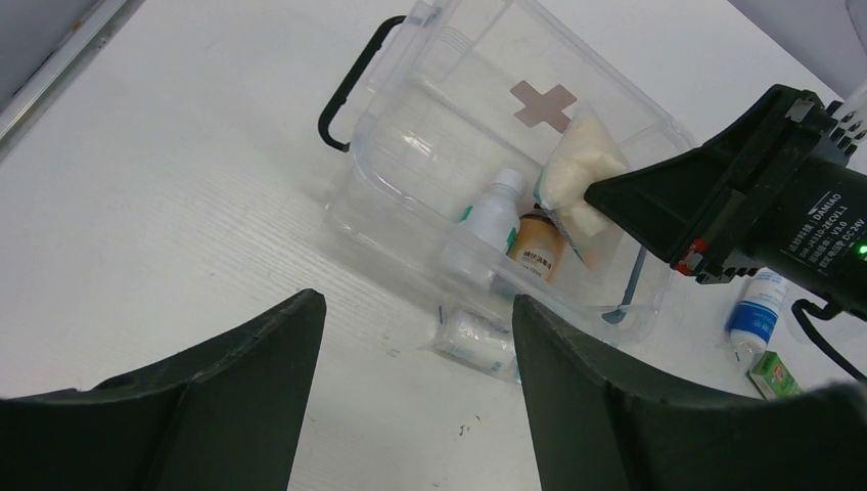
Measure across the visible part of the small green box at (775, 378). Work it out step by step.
True size ≈ 3.5 cm
Edge pixels: (758, 390), (788, 369)
Apparent size = √((788 - 758)² + (390 - 369)²) = 37 px
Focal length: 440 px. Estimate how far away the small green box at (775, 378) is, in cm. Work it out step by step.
Distance = focal length × true size / apparent size = 440 × 3.5 / 37 = 41.6 cm
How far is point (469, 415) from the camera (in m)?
0.352
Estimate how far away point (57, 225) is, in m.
0.284
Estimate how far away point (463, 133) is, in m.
0.392
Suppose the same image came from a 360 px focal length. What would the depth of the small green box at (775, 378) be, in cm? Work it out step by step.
Distance = focal length × true size / apparent size = 360 × 3.5 / 37 = 34.1 cm
